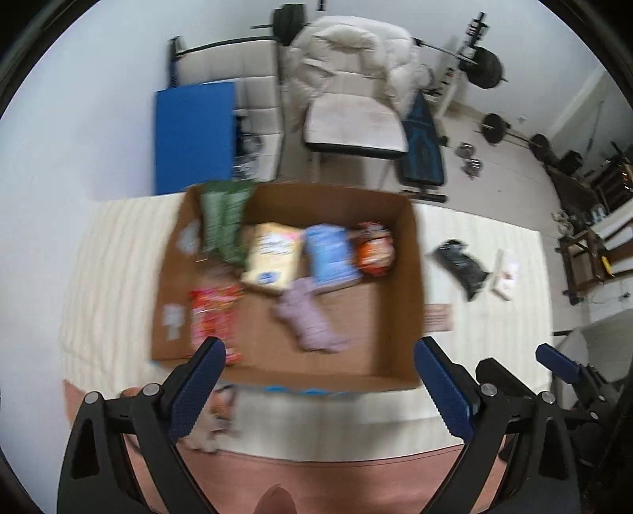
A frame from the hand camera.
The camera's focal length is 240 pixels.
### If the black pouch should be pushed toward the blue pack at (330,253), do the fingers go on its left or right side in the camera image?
right

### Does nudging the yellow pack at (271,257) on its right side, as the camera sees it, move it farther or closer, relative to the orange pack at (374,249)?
farther

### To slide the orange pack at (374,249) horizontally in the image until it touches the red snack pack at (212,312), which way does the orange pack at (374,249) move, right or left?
left

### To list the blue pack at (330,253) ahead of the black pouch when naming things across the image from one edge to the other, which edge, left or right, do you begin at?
left

